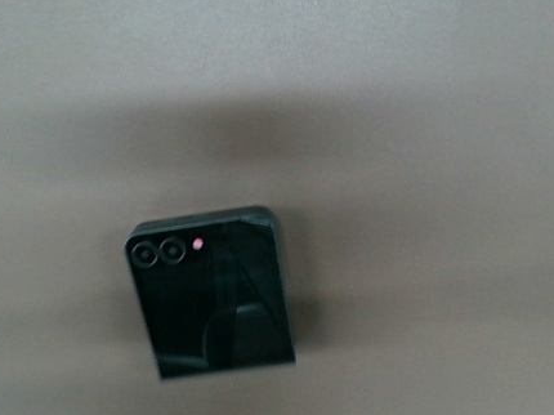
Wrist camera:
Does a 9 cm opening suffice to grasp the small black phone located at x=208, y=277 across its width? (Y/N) Y
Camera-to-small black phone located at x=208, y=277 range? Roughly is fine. around 22 cm
